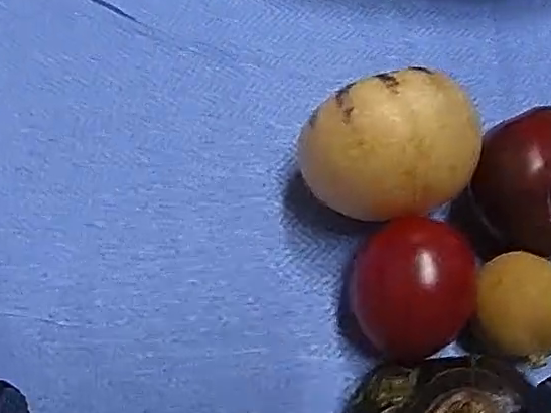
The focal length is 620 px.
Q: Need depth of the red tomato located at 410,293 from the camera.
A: about 133 millimeters
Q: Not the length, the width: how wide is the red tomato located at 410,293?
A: about 29 millimeters
